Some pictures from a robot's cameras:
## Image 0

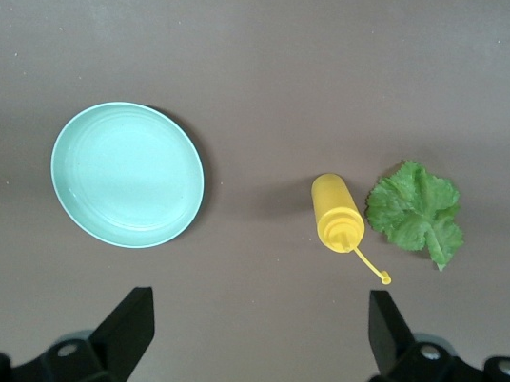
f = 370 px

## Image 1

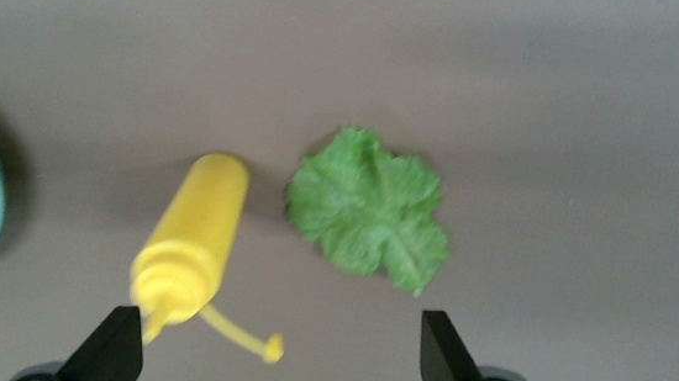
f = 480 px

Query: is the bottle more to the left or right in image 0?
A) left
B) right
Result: B
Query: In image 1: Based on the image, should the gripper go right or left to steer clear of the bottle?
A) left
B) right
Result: B
